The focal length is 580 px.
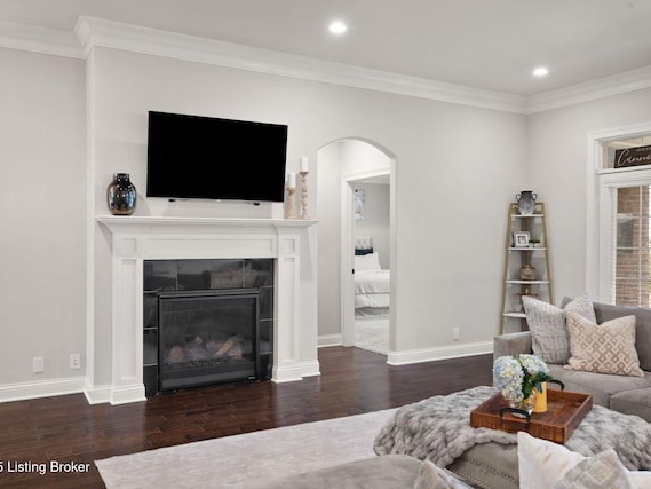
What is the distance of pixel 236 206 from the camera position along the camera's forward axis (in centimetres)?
524

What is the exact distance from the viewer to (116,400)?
460 cm

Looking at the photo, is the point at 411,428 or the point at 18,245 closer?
the point at 411,428

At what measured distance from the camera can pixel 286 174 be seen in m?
5.47

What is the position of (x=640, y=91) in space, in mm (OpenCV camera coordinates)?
(3179, -1549, 5881)

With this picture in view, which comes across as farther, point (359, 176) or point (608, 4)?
point (359, 176)

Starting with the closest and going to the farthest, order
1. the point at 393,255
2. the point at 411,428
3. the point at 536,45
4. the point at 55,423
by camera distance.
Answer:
the point at 411,428
the point at 55,423
the point at 536,45
the point at 393,255

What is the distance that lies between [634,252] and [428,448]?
4.30 metres

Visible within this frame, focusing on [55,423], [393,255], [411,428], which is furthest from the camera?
[393,255]

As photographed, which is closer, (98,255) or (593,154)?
(98,255)

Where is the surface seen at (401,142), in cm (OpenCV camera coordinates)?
(80, -108, 616)

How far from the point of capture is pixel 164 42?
15.9 feet

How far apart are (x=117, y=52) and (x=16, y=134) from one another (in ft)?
3.45

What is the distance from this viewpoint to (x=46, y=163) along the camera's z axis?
4.82 m

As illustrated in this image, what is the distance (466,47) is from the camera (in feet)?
16.9

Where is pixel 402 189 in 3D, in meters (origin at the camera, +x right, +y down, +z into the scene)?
(0.81, -0.58, 6.19)

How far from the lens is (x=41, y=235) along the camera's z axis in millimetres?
4804

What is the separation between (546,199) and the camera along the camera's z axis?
6.80 meters

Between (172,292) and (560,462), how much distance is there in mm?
4062

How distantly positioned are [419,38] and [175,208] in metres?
2.52

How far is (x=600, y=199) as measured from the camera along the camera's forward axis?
6.25 meters

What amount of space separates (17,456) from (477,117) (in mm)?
5512

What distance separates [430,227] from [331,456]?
341cm
